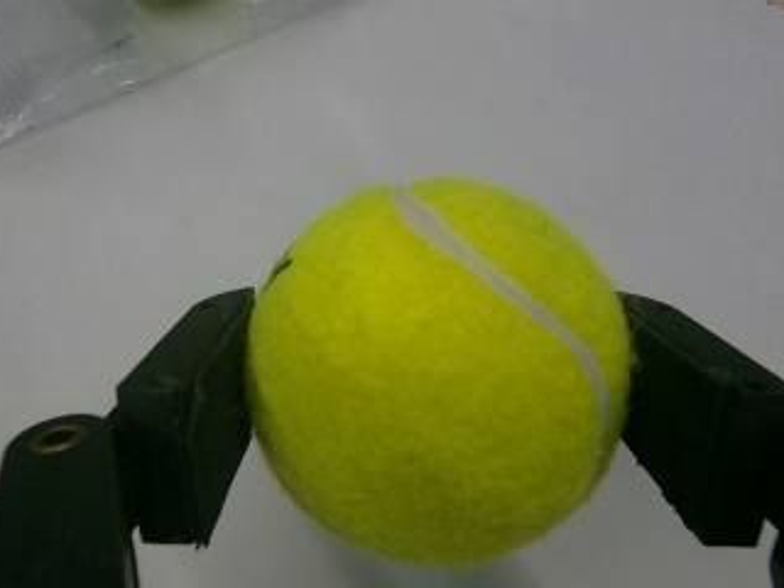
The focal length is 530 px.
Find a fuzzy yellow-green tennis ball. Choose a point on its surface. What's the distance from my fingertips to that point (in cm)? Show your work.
Where the fingertips would meet: pixel (425, 324), depth ~ 11.2 cm
Fuzzy yellow-green tennis ball: pixel (439, 339), depth ~ 6.8 cm
Forward = object depth - fingertip depth = 6.8 - 11.2 = -4.4 cm
Right of the fingertips ~ -0.2 cm
Down from the fingertips ~ -0.1 cm
Total distance = sqrt(forward**2 + right**2 + down**2) = sqrt((-4.4)**2 + (-0.2)**2 + (-0.1)**2) = 4.4 cm
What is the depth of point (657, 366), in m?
0.08
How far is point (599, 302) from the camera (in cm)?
7.6
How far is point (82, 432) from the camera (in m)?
0.07
